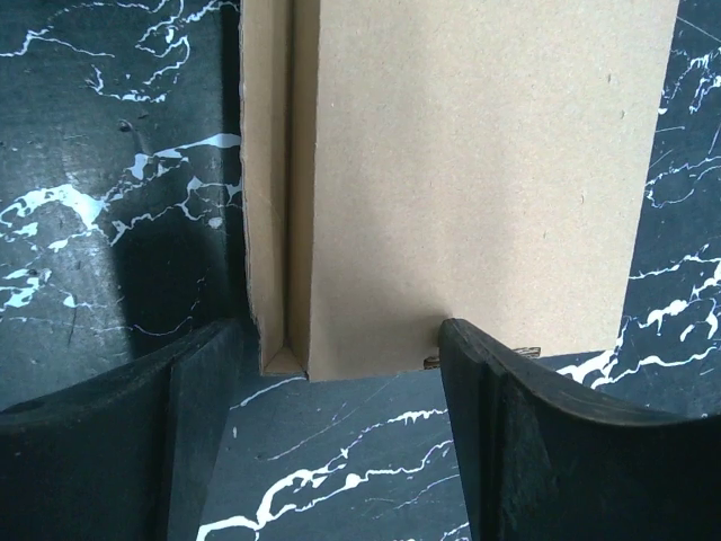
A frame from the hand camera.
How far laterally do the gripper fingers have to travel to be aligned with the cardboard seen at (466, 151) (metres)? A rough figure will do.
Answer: Right: 0.04 m.
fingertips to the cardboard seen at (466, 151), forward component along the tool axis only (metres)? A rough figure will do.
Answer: 0.03 m.
